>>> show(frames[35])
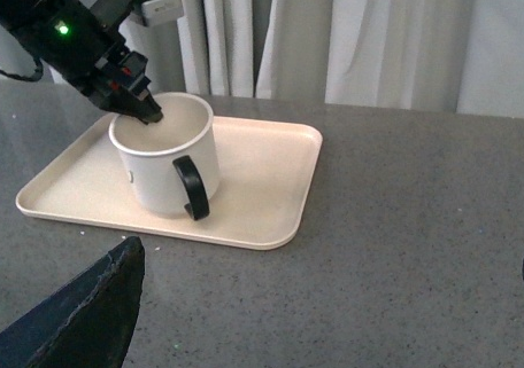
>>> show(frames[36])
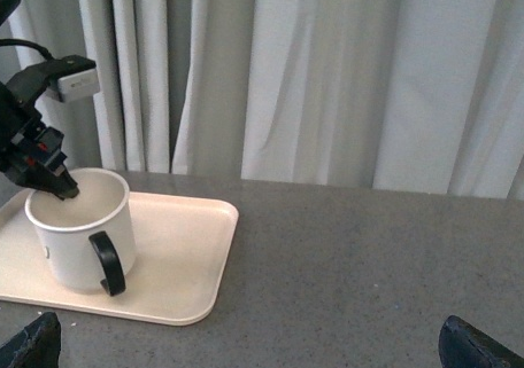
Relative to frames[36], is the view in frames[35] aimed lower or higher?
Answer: lower
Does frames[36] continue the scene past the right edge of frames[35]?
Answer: yes
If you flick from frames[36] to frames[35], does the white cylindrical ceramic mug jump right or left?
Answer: right
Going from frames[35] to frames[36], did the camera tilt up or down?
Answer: up
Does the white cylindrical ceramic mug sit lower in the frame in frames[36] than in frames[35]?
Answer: yes
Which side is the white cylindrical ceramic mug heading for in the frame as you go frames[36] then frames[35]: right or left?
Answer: right
